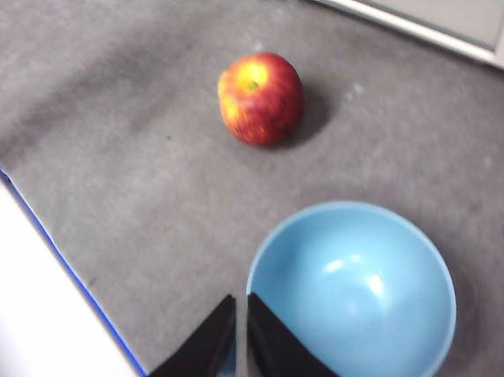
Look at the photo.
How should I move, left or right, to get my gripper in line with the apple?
From what I can see, right.
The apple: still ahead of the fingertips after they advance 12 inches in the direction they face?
No.
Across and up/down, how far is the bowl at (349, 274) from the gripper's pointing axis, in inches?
Go 3.2 inches to the right and 3.1 inches down.
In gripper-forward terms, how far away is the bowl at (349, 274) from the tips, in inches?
Something like 6.0 inches.
